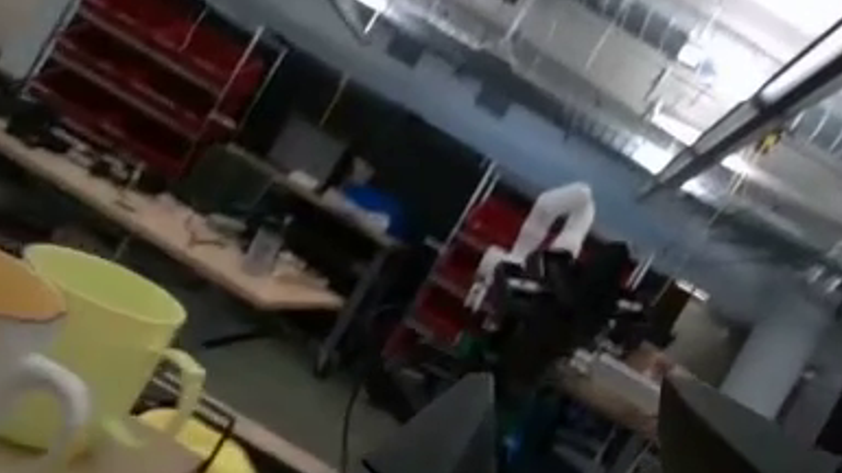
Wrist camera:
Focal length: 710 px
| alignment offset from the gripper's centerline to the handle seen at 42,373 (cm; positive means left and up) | (+19.5, -6.5) |
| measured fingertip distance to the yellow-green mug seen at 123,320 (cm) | 32.6 |
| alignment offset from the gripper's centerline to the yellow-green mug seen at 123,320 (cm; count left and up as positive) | (+21.4, -8.0) |
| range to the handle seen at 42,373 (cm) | 26.8 |
